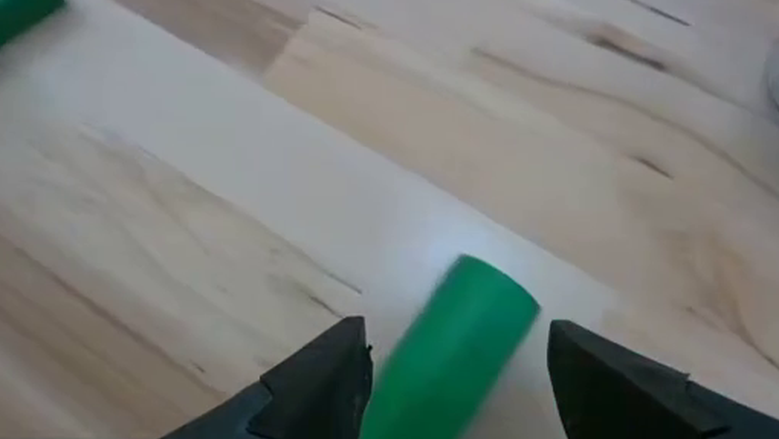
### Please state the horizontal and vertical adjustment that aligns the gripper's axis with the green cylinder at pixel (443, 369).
Left: 0.3 cm / down: 1.9 cm.

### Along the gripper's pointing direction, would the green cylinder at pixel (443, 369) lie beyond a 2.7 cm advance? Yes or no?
No.

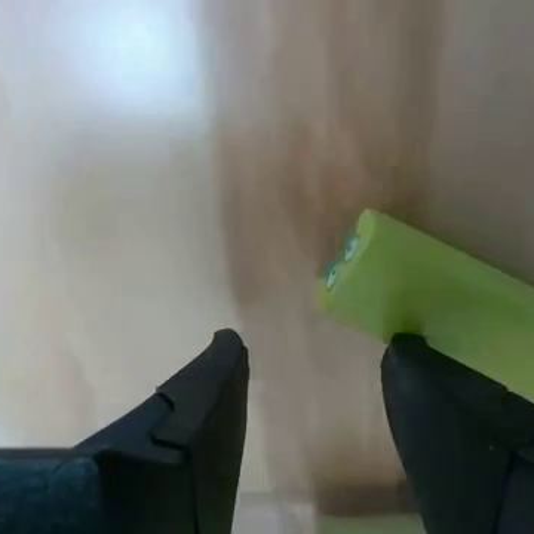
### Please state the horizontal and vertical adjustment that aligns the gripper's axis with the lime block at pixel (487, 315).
Right: 3.6 cm / up: 1.2 cm.

